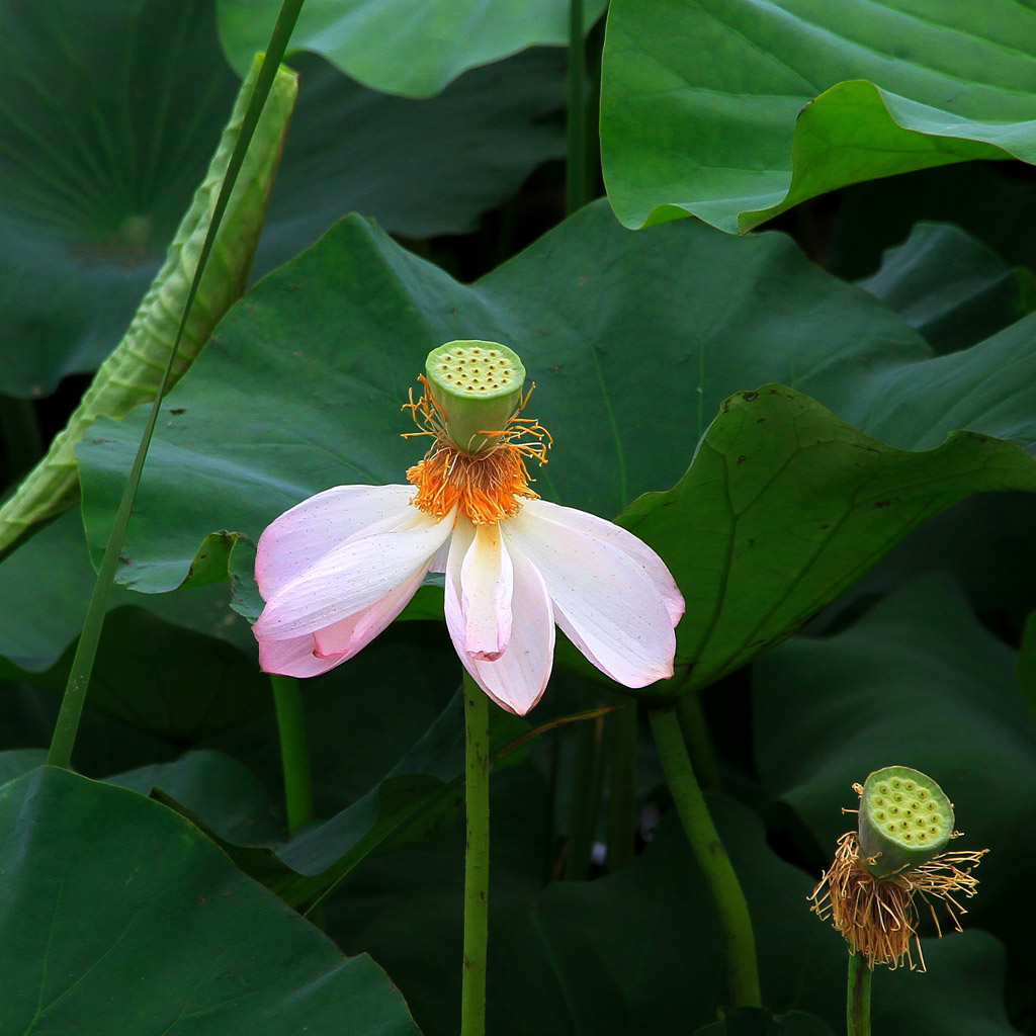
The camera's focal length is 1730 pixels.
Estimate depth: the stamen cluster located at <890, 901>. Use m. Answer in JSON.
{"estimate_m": 0.640}
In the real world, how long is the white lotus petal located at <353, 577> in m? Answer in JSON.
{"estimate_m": 0.079}
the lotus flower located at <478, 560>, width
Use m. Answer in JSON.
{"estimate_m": 0.151}
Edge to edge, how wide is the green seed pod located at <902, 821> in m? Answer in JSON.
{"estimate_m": 0.035}
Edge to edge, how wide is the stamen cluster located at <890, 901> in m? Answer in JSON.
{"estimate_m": 0.062}
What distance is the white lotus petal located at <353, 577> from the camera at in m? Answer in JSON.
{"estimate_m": 0.606}
